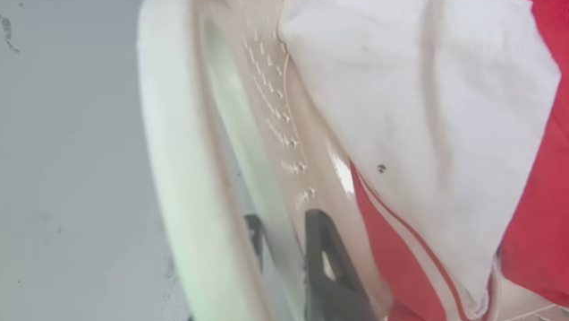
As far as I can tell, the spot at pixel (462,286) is 0.219 m from the camera.
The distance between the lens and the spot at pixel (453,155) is 0.206 m.
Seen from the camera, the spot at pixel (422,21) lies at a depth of 0.210 m.
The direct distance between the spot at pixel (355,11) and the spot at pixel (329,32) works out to 0.016 m.
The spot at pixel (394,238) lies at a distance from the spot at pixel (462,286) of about 0.042 m.
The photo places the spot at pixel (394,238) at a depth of 0.237 m.
